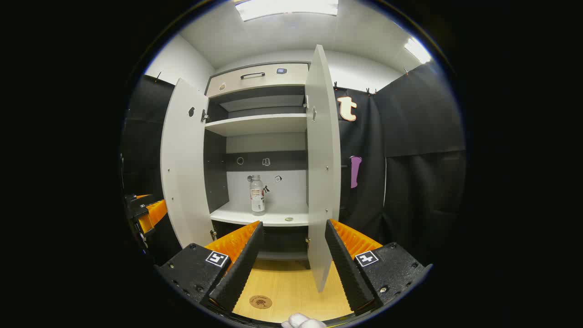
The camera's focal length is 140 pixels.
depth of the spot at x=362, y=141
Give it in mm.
1005 mm.
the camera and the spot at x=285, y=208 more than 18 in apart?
Yes.
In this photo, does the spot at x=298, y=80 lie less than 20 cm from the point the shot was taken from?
No.
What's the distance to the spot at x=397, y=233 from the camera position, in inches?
31.7 in.
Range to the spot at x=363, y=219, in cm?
107.2 cm.
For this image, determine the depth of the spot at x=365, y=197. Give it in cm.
104.9 cm.
